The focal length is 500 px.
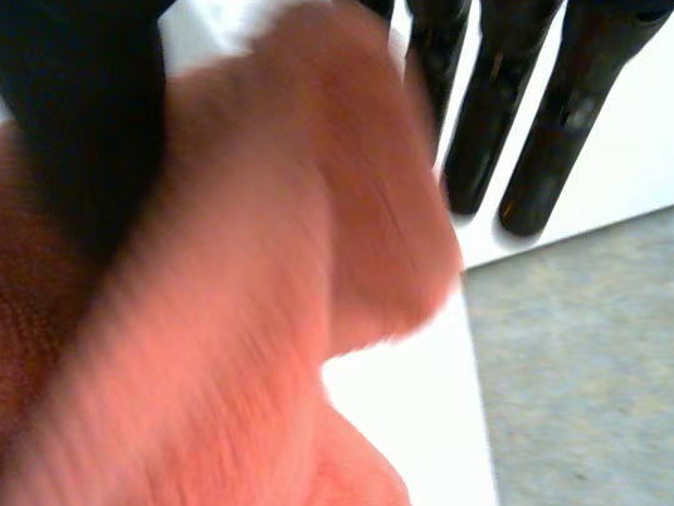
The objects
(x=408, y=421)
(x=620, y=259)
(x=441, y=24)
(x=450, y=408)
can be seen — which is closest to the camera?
(x=441, y=24)

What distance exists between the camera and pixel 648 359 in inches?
23.81

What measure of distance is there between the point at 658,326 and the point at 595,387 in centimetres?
11.7

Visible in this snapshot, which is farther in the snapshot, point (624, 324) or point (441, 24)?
point (624, 324)

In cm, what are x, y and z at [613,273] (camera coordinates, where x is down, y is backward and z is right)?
(3.0, -70.9, 40.5)

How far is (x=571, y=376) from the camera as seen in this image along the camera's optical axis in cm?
63.9

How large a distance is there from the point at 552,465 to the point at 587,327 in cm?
19.9

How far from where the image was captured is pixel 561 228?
2.502ft

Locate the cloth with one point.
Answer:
[208,384]

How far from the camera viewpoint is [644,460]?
1.755 feet

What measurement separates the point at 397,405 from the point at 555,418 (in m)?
0.347

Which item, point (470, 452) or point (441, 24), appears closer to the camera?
point (441, 24)

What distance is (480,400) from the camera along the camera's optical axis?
67.6 cm

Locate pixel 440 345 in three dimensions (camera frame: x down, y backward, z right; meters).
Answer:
(0.107, -0.566, 0.120)

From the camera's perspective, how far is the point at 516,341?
714 millimetres

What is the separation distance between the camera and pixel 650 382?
23.04 inches

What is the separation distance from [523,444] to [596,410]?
0.325 ft

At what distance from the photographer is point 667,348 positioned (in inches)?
23.68
